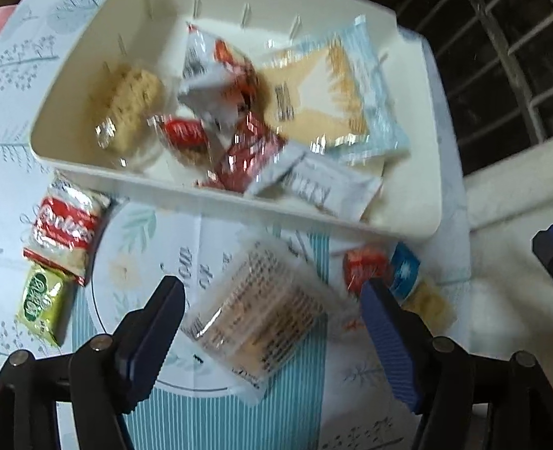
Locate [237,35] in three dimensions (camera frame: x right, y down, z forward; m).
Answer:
(-0.044, -0.214, 0.302)

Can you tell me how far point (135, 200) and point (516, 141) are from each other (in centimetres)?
56.9

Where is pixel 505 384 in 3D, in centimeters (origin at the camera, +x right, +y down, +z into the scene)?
(6.4, 4.6, 6.0)

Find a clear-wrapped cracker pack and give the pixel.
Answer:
(256, 315)

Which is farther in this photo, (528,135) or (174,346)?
(528,135)

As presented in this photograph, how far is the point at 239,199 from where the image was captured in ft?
0.604

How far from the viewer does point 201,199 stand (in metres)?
0.198

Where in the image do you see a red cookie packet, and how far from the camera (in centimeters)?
(64, 227), 21.4 centimeters

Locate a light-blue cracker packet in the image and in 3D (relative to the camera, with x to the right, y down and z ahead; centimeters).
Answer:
(331, 94), at (4.9, -11.4, 25.3)

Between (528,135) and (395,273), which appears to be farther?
(528,135)

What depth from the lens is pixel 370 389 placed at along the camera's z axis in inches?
10.62

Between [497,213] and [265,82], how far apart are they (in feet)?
0.988

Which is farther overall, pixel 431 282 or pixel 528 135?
pixel 528 135

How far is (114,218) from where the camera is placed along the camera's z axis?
23.9cm

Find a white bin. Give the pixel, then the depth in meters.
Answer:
[261,209], 0.201 meters

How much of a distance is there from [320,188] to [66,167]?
0.188 meters

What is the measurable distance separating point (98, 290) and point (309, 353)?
0.191 m

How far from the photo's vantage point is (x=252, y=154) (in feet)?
0.761

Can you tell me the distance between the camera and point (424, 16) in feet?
1.892

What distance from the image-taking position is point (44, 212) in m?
0.209

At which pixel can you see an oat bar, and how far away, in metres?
(131,104), 0.230 metres

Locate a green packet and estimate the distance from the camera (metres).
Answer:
[41,305], 0.196 metres

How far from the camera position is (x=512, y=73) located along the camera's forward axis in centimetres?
37.5
